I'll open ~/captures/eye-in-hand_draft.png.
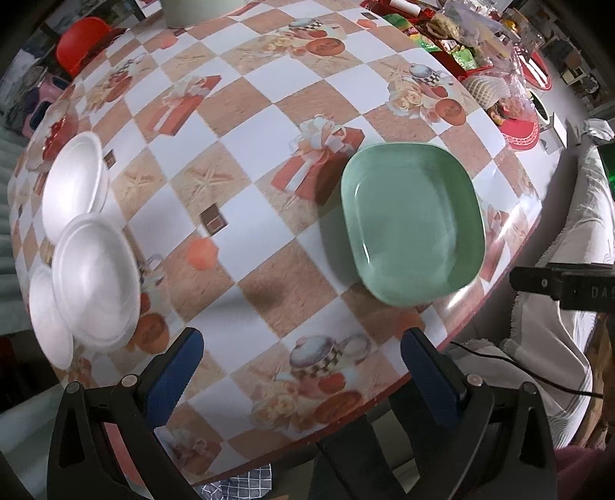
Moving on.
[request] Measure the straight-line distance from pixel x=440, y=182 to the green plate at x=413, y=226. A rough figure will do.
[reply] 66 millimeters
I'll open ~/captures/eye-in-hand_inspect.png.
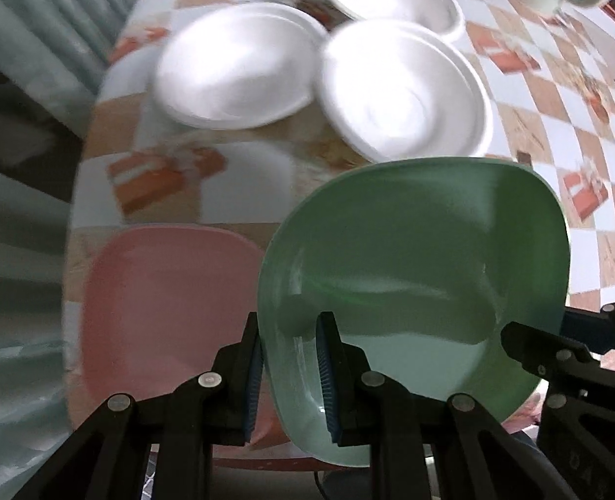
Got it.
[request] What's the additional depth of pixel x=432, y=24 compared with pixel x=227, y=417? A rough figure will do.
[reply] 148 millimeters
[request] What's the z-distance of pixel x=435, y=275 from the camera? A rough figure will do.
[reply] 133 millimeters
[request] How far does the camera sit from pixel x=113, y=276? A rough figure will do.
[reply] 181 millimeters
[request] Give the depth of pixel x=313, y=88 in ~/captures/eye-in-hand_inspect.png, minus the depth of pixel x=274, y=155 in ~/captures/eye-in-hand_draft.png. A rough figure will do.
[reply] -52 millimeters
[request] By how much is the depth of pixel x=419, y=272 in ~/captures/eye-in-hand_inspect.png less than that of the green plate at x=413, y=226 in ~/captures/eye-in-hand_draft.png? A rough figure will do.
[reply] 97 millimeters
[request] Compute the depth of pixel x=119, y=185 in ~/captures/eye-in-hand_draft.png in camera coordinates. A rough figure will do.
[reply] 222 millimeters
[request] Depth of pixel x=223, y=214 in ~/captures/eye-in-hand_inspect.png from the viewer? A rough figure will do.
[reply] 205 millimeters
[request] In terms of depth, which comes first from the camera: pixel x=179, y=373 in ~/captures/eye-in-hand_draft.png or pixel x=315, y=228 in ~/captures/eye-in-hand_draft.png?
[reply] pixel x=179, y=373 in ~/captures/eye-in-hand_draft.png
